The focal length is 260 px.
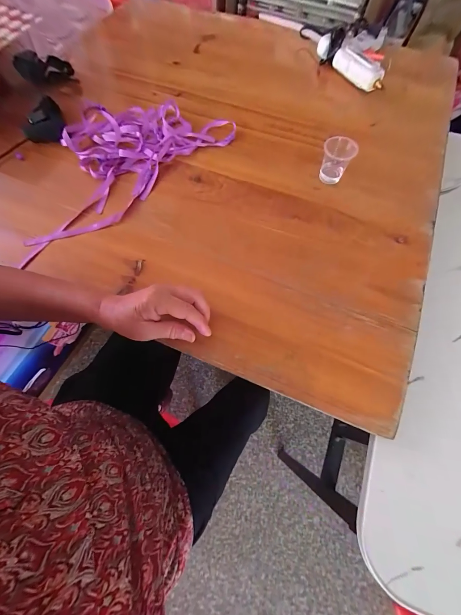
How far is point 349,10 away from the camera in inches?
40.38

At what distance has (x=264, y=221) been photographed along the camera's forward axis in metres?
0.408

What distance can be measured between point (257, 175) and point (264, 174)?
0.043 ft

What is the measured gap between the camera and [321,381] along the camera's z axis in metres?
0.329

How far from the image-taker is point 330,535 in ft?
2.853

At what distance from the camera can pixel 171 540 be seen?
38.5 cm

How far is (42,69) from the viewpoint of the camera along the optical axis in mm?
538

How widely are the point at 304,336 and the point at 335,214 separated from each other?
0.691 ft

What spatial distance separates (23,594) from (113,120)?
24.33 inches

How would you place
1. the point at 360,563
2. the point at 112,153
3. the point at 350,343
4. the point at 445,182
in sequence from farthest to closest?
the point at 360,563 > the point at 445,182 > the point at 112,153 > the point at 350,343

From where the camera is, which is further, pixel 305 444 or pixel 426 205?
pixel 305 444

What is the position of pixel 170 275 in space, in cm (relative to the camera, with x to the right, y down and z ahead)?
(-8.8, -4.7, 38.5)

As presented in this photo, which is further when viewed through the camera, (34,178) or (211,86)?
(211,86)

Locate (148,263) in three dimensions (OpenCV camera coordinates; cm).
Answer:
(-12.3, -6.7, 39.2)

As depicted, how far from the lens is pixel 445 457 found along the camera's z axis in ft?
1.155

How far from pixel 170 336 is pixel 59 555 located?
205 millimetres

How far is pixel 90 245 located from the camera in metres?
0.410

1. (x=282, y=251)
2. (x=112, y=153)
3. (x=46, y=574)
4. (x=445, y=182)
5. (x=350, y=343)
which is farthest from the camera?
(x=445, y=182)

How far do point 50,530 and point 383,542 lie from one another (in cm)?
37.0

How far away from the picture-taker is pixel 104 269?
15.49 inches

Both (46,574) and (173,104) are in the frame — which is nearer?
(46,574)

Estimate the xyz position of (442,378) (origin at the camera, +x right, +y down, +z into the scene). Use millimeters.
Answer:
(307, 103, 376)

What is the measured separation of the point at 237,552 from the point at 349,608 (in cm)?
36.9
